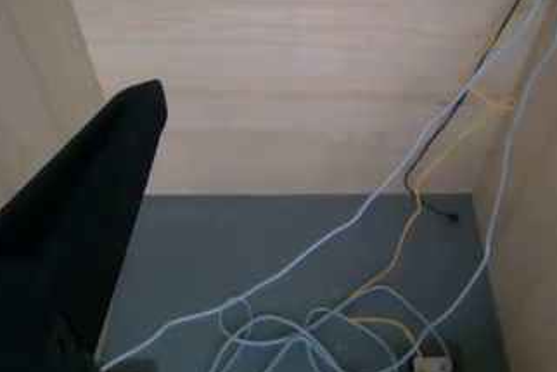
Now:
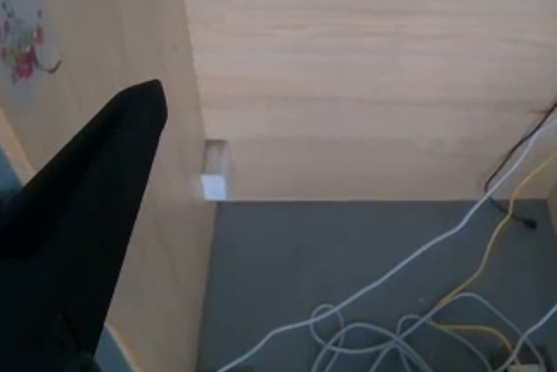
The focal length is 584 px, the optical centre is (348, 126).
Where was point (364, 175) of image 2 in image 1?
[280, 168]
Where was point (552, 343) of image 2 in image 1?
[460, 336]
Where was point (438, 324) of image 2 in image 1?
[347, 317]
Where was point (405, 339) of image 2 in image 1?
[312, 332]
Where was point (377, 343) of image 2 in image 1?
[284, 335]
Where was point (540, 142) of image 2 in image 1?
[453, 135]
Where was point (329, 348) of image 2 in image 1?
[234, 340]
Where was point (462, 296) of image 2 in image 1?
[375, 289]
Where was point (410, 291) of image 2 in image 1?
[323, 284]
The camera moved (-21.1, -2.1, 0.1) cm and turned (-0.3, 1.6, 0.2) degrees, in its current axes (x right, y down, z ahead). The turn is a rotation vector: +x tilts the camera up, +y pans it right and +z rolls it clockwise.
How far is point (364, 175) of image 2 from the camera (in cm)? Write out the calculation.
Same point in image 1: (280, 168)
Lens distortion: small
With the camera's turn undone = (280, 168) rotated by (0.3, -1.6, -0.2) degrees = (264, 165)
Disparity in x = 264 − 364 = -100 px
Pixels from centre = 264 − 348 = -84 px
Depth = (focal length × move right − pixels from centre × move ahead) ÷ disparity = (584 × (-21.1) − (-84) × 0.1) ÷ (-100) = (-12322.4 − (-8.4)) ÷ (-100) = -12314 ÷ (-100) = 123.1 cm
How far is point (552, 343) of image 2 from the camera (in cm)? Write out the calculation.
Same point in image 1: (460, 336)
Lens distortion: small
With the camera's turn undone = (460, 336) rotated by (0.3, -1.6, -0.2) degrees = (444, 331)
Disparity in x = 444 − 552 = -108 px
Pixels from centre = 444 − 348 = 96 px
Depth = (focal length × move right − pixels from centre × move ahead) ÷ disparity = (584 × (-21.1) − 96 × 0.1) ÷ (-108) = (-12322.4 − 9.6) ÷ (-108) = -12332 ÷ (-108) = 114.2 cm
